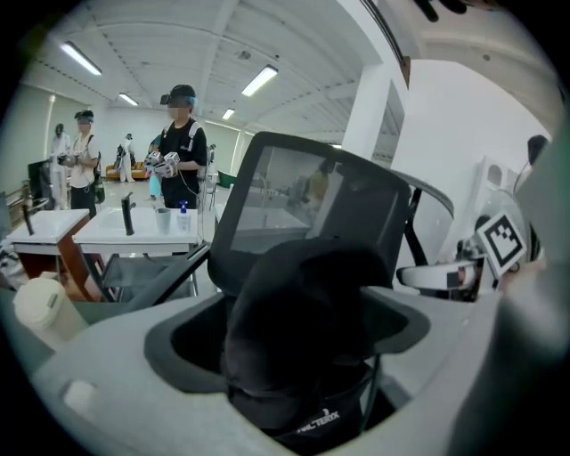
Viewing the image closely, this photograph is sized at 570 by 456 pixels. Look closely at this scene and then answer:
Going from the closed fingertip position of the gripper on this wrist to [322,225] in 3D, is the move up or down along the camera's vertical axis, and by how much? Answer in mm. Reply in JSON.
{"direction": "up", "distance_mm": 57}

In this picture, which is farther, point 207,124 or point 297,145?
point 207,124

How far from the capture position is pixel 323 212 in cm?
34.2

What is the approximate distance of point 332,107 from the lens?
2.239 m

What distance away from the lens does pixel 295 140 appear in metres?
0.340

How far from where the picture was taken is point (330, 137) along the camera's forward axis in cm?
384.9

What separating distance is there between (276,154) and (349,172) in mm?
208

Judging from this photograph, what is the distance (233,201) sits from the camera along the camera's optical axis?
12.22 inches

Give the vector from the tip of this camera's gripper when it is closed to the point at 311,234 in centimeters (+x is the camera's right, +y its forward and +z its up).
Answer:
(4.8, 22.8, 3.4)

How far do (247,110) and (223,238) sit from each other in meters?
4.917

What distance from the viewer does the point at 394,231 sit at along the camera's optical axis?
31.5cm

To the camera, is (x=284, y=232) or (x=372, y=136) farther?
(x=372, y=136)

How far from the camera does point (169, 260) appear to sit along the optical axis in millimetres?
761

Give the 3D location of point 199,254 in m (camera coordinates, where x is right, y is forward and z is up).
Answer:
(-0.205, 0.274, -0.063)

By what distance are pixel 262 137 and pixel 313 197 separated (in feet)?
0.721

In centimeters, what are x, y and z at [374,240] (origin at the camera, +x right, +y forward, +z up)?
(22.6, 32.1, -3.7)

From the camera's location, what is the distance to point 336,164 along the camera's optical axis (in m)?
0.345

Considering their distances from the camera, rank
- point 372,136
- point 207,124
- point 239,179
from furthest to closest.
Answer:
1. point 207,124
2. point 372,136
3. point 239,179

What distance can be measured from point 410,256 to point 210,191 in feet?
11.127

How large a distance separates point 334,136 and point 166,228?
4.746m

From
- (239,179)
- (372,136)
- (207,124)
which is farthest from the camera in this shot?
(207,124)

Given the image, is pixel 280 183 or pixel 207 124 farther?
pixel 207 124

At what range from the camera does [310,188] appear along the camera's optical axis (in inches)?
13.56

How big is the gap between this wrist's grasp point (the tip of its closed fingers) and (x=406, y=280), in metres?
0.145

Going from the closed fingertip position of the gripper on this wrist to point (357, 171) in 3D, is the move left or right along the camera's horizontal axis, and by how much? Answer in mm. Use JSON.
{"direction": "right", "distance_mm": 186}

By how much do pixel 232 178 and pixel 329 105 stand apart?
13.178ft

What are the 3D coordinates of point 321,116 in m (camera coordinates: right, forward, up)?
(0.811, 2.802, 2.822)
